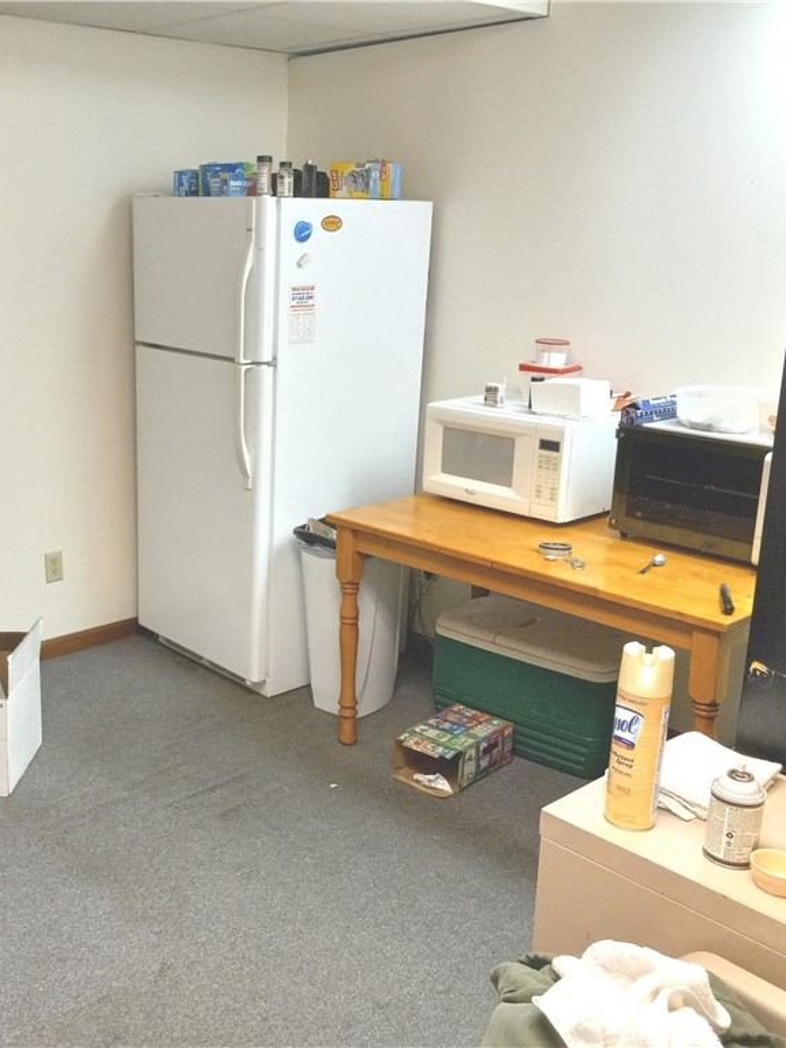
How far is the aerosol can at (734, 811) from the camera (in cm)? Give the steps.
Endpoints: (742, 765), (727, 867)
True size ≈ 13.8 cm
Size in pixels = √((742 - 727)² + (867 - 765)²) = 103 px
Focal length ≈ 1090 px
Distance = focal length · true size / size in pixels = 1090 · 13.8 / 103 = 146.0 cm
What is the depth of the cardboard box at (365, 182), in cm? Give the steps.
Endpoints: (329, 180), (401, 180)
True size ≈ 24.8 cm
Size in pixels = 401 - 329 = 72 px
Distance = focal length · true size / size in pixels = 1090 · 24.8 / 72 = 375.4 cm
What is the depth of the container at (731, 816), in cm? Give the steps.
Endpoints: (743, 765), (728, 867)
True size ≈ 13.8 cm
Size in pixels = √((743 - 728)² + (867 - 765)²) = 103 px
Distance = focal length · true size / size in pixels = 1090 · 13.8 / 103 = 146.0 cm
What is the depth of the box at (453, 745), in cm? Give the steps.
Endpoints: (398, 780), (505, 720)
True size ≈ 37.0 cm
Size in pixels = √((505 - 398)² + (780 - 720)²) = 123 px
Distance = focal length · true size / size in pixels = 1090 · 37.0 / 123 = 327.9 cm
